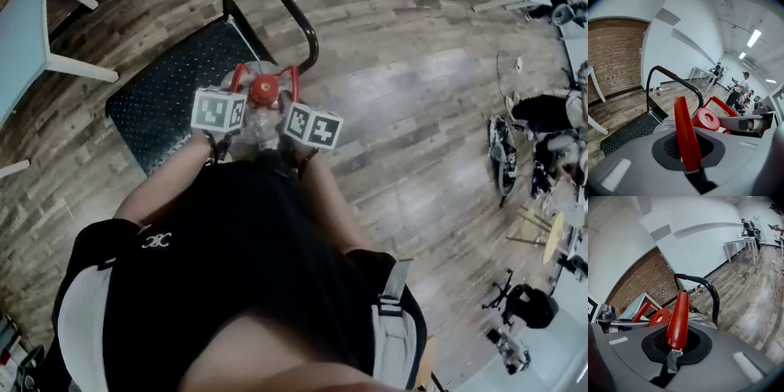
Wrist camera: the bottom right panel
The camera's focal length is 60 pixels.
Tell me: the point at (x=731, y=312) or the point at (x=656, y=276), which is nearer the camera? the point at (x=731, y=312)
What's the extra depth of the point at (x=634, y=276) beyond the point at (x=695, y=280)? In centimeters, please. approx. 74.9 centimetres
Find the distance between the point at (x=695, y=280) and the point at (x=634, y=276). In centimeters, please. approx. 148.0 centimetres
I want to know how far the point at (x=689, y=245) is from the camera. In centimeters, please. approx. 117.0 centimetres
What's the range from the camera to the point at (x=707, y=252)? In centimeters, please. approx. 140.0 centimetres
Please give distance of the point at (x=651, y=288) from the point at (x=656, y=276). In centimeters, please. approx. 34.7 centimetres
